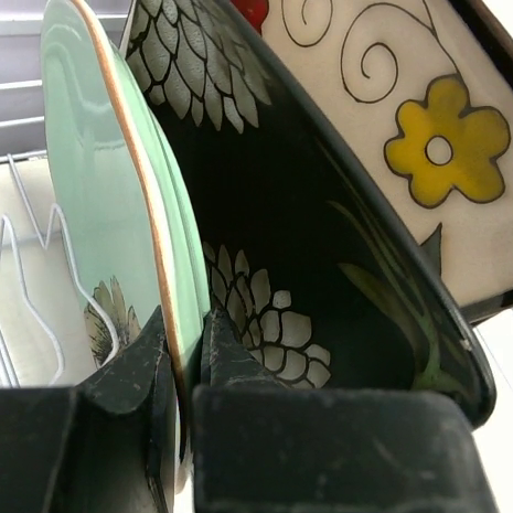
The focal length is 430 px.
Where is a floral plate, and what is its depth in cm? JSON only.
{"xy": [334, 298], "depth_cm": 14.8}
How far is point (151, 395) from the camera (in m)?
0.082
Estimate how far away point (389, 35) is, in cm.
16.4
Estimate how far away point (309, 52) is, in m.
0.196
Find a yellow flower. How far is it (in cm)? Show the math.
Pixel: (449, 143)
Edges: (415, 100), (491, 201)
Span in pixels = √((491 - 415)² + (201 - 100)²) = 126 px
Physical span ≈ 4.7 cm
Depth = focal length × physical span / span in pixels = 430 × 4.7 / 126 = 16.0 cm
